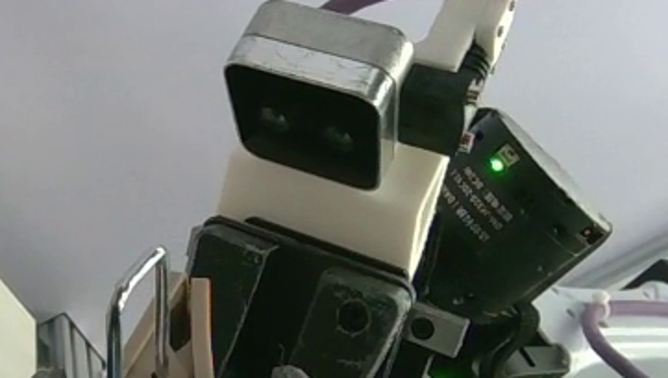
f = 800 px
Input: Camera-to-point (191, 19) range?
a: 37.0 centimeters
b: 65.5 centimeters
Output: b
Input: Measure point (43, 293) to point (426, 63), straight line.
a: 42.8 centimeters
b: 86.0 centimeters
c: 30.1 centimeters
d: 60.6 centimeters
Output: d
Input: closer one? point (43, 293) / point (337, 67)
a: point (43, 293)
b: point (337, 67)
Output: b
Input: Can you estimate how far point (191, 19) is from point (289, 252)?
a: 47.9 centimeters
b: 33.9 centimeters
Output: a
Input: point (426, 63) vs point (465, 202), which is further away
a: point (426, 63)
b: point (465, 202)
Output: b
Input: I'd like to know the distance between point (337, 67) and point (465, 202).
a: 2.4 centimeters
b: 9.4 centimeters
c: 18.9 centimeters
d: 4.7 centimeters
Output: b
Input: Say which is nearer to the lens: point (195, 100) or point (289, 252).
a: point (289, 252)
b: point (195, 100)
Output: a
